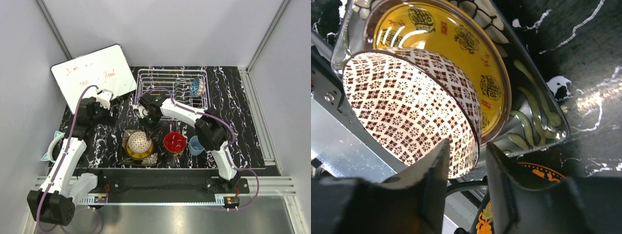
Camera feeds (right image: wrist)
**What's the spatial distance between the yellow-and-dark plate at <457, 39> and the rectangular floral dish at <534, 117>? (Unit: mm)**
87 millimeters

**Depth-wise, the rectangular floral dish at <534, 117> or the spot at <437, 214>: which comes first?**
the spot at <437, 214>

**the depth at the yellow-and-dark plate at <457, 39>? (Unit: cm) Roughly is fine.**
15 centimeters

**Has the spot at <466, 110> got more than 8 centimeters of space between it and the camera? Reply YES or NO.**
YES

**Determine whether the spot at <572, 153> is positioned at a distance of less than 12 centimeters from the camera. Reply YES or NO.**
NO

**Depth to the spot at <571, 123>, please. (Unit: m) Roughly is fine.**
0.17 meters

